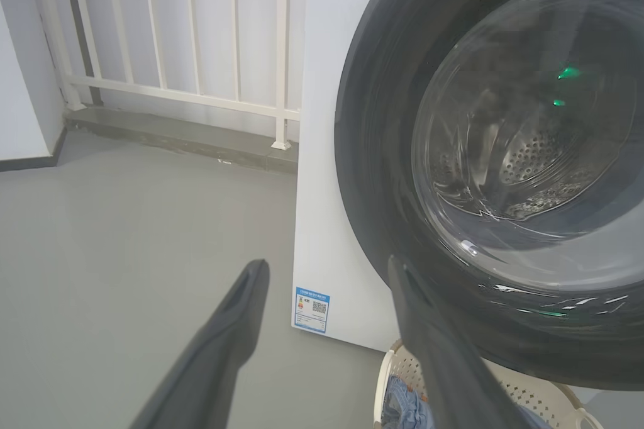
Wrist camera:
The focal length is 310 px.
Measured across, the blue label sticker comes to 7.1 cm.
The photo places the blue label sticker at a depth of 60.1 cm.
